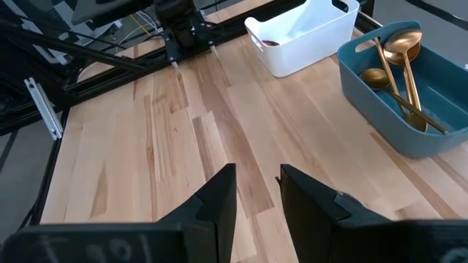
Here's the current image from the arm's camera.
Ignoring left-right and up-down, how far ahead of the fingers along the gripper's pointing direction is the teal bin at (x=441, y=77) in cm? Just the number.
26.6
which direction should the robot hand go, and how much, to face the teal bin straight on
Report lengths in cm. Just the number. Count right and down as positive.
+29.5, -0.6
